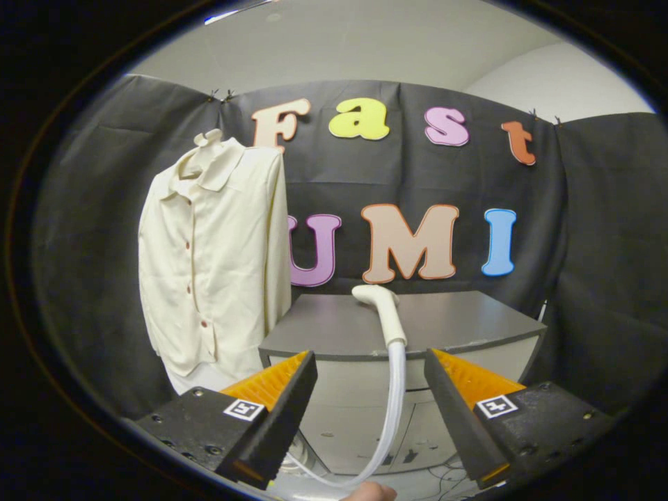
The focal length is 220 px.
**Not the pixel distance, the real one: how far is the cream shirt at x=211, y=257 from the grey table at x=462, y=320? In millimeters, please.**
528 millimeters

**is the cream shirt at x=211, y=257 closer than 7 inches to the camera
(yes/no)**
no

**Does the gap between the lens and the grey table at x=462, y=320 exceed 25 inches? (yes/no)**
no

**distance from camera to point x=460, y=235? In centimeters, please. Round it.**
70 centimeters

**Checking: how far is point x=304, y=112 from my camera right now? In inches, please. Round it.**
30 inches

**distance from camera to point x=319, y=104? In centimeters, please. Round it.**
74 centimeters

